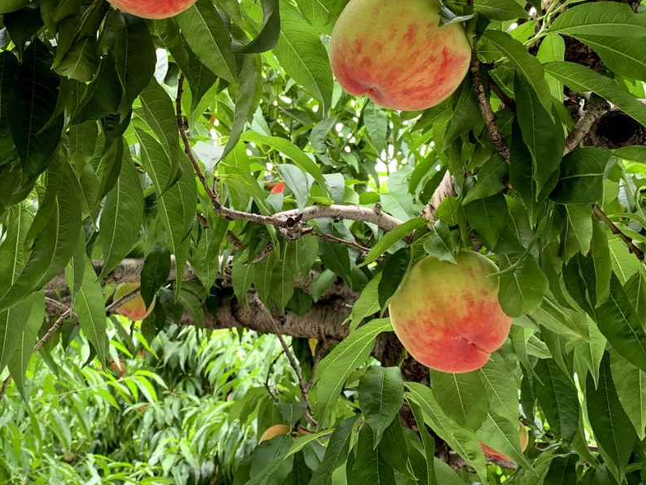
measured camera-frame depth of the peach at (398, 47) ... 821 mm
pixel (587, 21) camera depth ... 848 mm
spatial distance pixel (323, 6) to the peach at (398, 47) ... 91 mm
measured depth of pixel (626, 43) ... 858 mm
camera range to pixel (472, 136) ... 904 mm
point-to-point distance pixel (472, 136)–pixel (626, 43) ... 113 mm
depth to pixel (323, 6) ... 898 mm
